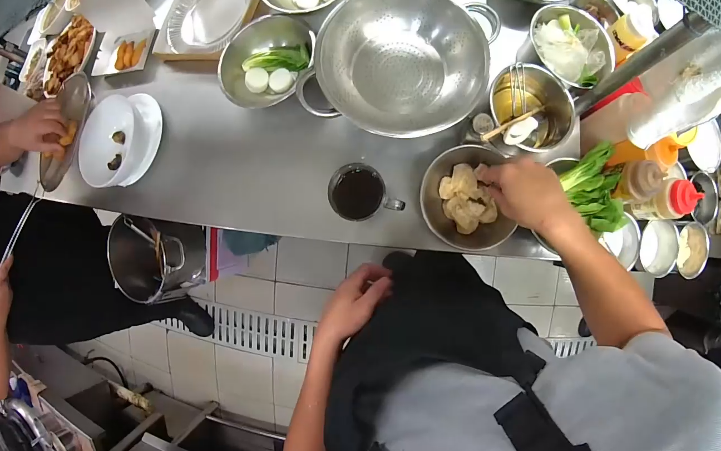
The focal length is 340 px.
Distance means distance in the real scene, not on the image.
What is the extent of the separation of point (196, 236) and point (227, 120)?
25.07 inches

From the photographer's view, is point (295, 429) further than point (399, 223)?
No

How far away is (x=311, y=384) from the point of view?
1.374 ft

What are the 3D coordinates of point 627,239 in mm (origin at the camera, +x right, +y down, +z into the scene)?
(517, 33, 521)

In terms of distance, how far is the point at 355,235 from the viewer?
56.9 cm

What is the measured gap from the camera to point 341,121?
0.566 m

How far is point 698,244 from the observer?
497 millimetres

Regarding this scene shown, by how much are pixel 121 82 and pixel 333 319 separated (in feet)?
2.356

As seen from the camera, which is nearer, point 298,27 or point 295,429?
point 295,429

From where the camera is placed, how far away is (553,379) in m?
0.184

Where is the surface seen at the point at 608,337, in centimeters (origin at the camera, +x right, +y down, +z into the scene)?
(28.7, 13.8, 31.3)

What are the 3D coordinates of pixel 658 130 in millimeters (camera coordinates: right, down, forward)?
(413, -132, 332)

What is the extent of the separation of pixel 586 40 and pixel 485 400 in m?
0.557

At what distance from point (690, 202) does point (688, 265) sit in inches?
12.49

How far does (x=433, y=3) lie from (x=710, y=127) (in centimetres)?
69.3

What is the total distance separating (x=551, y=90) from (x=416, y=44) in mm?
233

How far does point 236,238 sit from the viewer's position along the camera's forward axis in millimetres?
1186

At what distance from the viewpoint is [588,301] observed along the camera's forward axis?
0.327 m

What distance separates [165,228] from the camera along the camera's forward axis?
1.045 m

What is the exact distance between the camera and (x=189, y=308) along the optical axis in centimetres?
149.0
